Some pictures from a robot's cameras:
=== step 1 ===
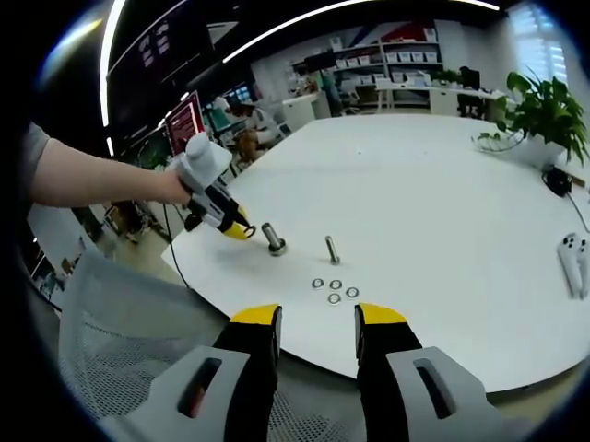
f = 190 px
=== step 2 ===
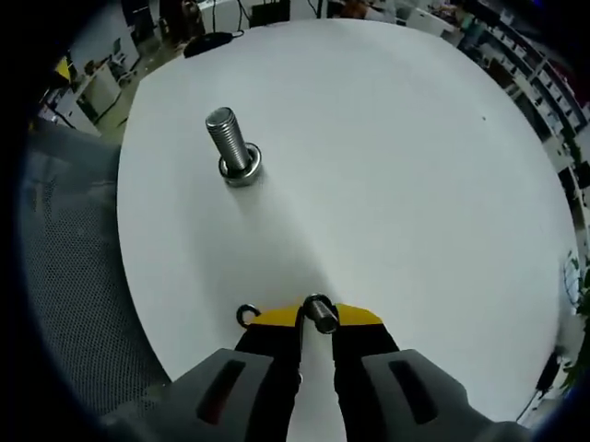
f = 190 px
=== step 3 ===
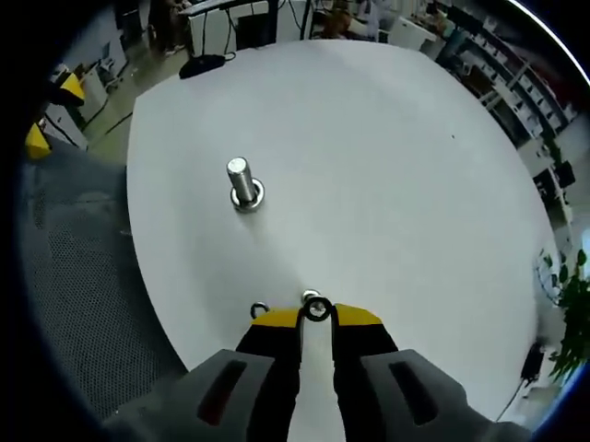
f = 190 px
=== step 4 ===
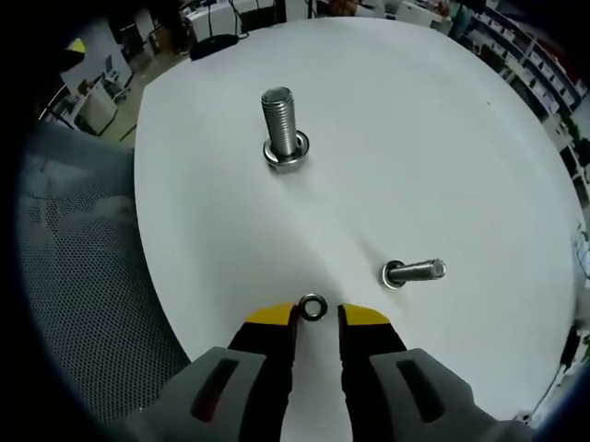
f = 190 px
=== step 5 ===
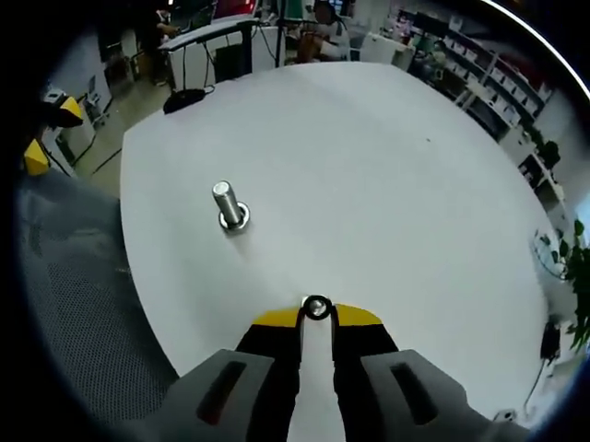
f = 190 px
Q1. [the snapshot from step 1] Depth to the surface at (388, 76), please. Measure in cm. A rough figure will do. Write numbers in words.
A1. three hundred ninety-three centimetres

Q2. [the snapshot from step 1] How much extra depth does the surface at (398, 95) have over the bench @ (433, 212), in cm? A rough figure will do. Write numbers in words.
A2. three hundred forty-eight centimetres

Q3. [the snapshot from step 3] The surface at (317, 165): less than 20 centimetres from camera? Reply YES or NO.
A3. NO

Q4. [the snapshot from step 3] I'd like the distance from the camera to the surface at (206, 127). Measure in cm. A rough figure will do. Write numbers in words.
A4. twenty-four centimetres

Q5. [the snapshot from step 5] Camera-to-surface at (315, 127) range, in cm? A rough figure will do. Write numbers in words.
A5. thirty-two centimetres

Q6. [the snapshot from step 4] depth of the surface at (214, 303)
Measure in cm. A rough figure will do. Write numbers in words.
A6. thirteen centimetres

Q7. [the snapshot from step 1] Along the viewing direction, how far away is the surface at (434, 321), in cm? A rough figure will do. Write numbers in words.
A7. nineteen centimetres

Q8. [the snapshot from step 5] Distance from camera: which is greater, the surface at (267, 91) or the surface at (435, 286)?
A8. the surface at (267, 91)

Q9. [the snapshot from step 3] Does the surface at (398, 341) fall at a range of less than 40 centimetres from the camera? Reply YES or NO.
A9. YES

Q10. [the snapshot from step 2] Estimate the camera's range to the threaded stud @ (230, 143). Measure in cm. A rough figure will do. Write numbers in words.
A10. eleven centimetres

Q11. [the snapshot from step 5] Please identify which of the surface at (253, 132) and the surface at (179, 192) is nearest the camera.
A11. the surface at (179, 192)

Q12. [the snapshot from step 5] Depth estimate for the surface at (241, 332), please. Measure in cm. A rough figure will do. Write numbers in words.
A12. sixteen centimetres

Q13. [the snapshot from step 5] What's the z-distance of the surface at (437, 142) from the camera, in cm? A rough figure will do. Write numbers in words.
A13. thirty-seven centimetres

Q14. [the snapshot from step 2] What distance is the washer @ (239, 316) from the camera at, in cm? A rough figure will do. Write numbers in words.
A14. thirteen centimetres

